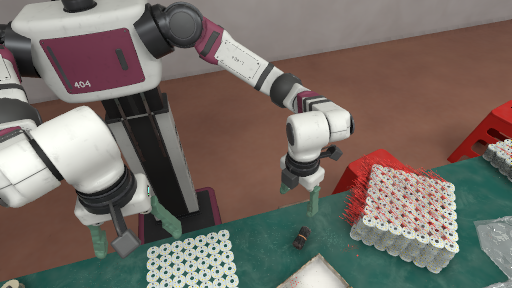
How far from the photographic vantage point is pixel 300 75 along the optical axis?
2.745m

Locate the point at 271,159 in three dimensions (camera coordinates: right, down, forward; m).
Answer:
(0.105, 0.105, 2.010)

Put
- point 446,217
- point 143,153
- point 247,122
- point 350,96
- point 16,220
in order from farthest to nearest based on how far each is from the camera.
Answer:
point 350,96 > point 247,122 > point 16,220 > point 143,153 > point 446,217

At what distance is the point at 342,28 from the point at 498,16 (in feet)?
6.392

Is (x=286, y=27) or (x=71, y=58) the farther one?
(x=286, y=27)

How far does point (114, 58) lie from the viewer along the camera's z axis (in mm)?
677

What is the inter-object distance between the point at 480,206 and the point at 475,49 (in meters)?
2.859

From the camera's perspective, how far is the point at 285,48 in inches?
113.84

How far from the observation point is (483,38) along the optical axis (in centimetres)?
311.9

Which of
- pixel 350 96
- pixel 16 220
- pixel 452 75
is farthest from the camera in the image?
pixel 452 75

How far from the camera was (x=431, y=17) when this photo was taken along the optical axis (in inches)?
122.37

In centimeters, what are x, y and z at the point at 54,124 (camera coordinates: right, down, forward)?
(-20.3, -2.0, 30.0)

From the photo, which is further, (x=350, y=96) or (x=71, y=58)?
(x=350, y=96)

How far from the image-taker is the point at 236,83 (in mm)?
2691

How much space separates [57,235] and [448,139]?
254.5 cm

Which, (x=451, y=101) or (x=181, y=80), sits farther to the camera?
(x=181, y=80)

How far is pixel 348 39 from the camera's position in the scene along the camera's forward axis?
118.73 inches

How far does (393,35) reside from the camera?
10.275ft

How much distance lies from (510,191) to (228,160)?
58.22 inches

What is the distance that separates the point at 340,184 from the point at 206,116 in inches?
49.95

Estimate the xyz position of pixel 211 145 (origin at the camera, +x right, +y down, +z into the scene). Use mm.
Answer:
(-318, 11, 2129)

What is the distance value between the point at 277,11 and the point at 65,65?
228.4cm

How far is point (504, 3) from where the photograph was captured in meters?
3.243
